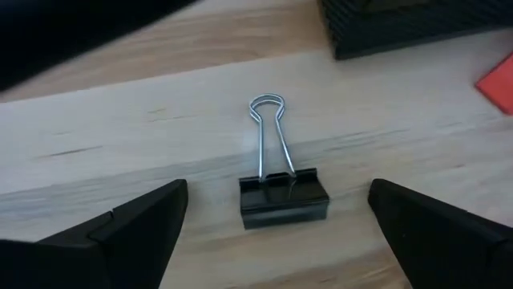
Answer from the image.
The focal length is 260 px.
from the fingertips, is the red eraser at 494,85 under 20 centimeters away
Return a boolean. -> true
Estimate depth: the binder clip at 284,197. Report lengths in cm. Round it. Leave out the unit. -> 10
